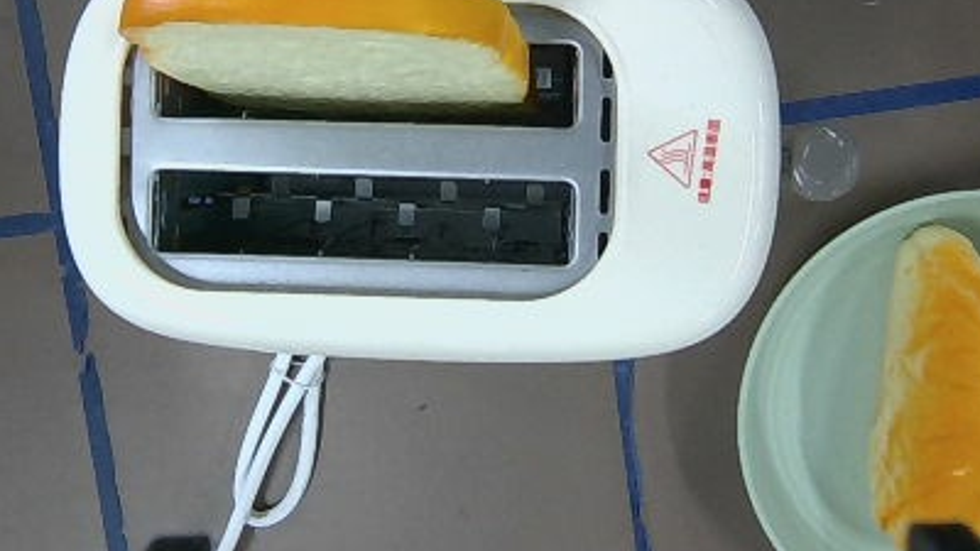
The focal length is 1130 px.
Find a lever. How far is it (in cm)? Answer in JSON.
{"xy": [821, 160], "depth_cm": 35.2}
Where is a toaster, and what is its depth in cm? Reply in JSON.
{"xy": [412, 319], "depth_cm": 34.3}
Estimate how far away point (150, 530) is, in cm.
53.0
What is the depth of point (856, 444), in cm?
50.3
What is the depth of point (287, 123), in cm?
34.8
